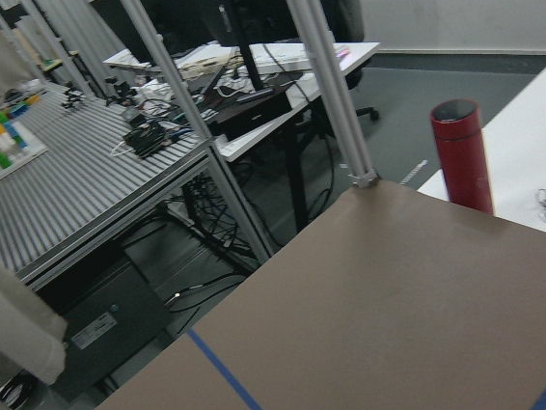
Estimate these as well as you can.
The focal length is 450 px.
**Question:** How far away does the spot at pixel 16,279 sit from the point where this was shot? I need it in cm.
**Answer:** 103.0 centimeters

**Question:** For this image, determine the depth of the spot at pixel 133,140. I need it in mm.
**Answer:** 1323 millimeters

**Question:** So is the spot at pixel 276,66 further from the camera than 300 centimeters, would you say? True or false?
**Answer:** False

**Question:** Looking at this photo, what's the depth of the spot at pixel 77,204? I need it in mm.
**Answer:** 1198 millimeters

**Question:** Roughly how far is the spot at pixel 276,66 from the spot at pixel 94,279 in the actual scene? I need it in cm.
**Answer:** 91.0 centimeters

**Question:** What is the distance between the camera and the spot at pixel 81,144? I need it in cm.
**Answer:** 157.3 centimeters

